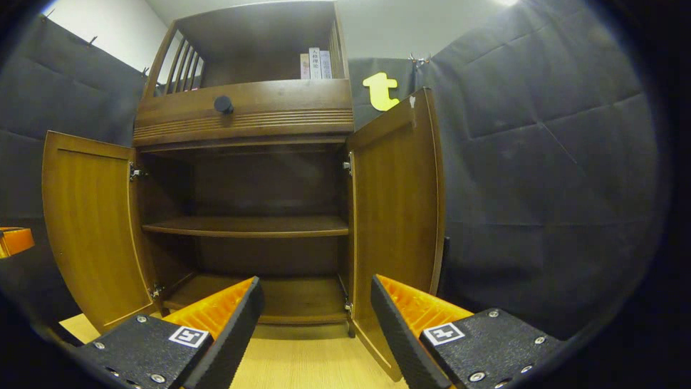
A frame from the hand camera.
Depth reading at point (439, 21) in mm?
1065
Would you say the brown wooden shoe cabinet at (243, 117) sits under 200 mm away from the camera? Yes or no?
No
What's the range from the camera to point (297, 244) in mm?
799
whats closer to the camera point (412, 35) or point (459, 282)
point (459, 282)
